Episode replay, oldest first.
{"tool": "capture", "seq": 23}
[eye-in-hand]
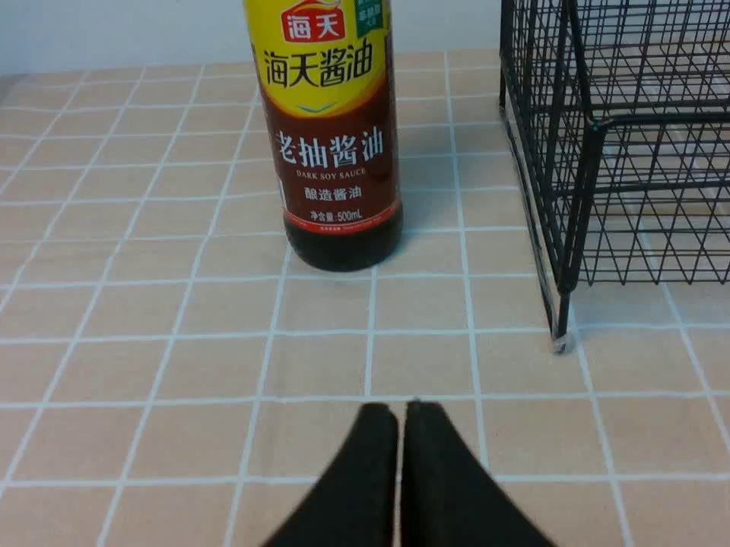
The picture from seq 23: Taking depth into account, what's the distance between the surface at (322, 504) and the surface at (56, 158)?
455 mm
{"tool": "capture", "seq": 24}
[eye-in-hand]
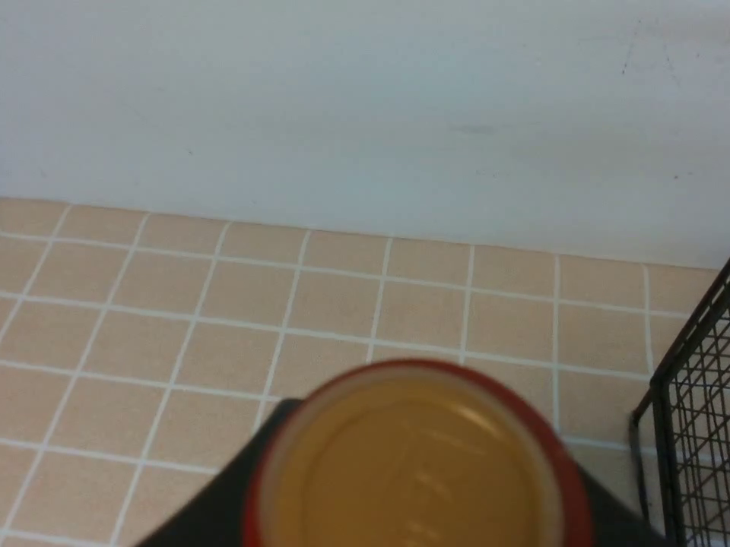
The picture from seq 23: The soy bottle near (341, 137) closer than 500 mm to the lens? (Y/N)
Y
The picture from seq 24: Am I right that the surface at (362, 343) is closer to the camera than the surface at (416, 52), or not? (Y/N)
N
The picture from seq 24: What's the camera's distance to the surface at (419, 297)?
384 mm
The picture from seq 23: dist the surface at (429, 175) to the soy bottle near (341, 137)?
126 mm
